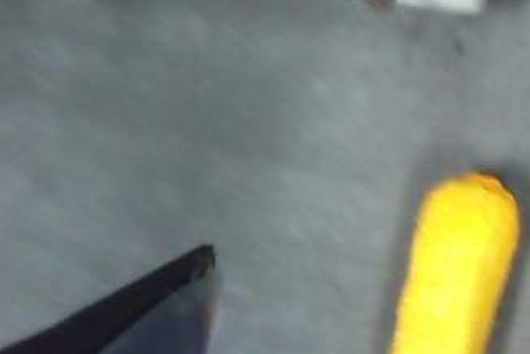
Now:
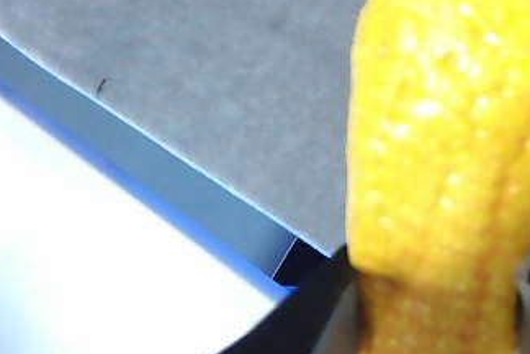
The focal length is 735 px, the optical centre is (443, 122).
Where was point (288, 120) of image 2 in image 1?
out of view
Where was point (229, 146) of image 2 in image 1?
out of view
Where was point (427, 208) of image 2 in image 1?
moved
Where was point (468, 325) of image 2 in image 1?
moved
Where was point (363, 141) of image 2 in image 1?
moved
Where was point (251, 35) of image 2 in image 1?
hidden
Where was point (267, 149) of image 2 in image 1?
out of view
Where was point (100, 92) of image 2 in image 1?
out of view
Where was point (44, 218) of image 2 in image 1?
out of view
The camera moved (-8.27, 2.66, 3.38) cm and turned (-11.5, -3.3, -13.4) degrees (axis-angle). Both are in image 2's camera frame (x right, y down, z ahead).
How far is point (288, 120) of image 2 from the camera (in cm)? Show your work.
In image 1: out of view, so can't triangulate
Depth by eye: about 35.8 cm
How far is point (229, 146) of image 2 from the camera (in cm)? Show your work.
In image 1: out of view, so can't triangulate
Depth by eye: about 36.5 cm
